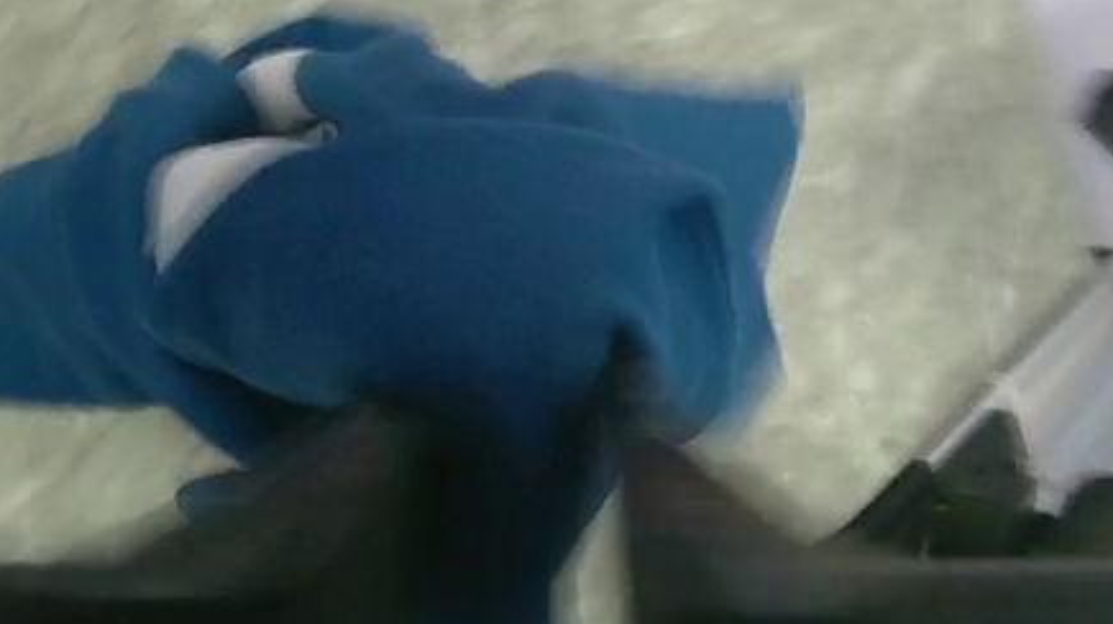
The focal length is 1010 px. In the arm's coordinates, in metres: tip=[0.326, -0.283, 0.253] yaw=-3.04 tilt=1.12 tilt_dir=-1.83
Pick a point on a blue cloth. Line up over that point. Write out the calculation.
Blue cloth: pixel (446, 257)
Going straight down, the gripper lands at: (519, 368)
Gap right in the image ~ -0.018 m
Gap up in the image ~ 0.015 m
Image right, in the arm's axes = (cos(yaw), sin(yaw)) = (cos(-3.04), sin(-3.04)) = (-0.995, -0.101)
Image up, in the arm's axes = (-sin(yaw), cos(yaw)) = (0.101, -0.995)
Move = gap right * image right + gap up * image up = -0.018 * (-0.995, -0.101) + 0.015 * (0.101, -0.995) = (0.019, -0.013) m
New position = tip + move = (0.326, -0.283) + (0.019, -0.013) = (0.345, -0.296) m
Length of the move = sqrt(0.019**2 + (-0.013)**2) = 0.023 m
Lined up to begin with (within 0.02 m)? 0.023 >= 0.02, so no
